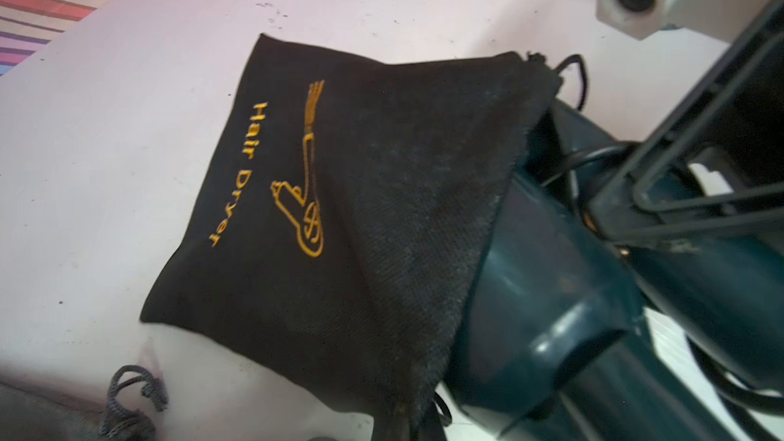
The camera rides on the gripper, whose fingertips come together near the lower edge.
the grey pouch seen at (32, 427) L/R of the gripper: left
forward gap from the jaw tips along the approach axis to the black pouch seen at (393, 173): 4.8 centimetres
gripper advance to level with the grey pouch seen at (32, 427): 5.7 centimetres
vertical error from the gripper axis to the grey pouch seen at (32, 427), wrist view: down by 8.7 centimetres
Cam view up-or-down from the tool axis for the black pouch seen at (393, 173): up
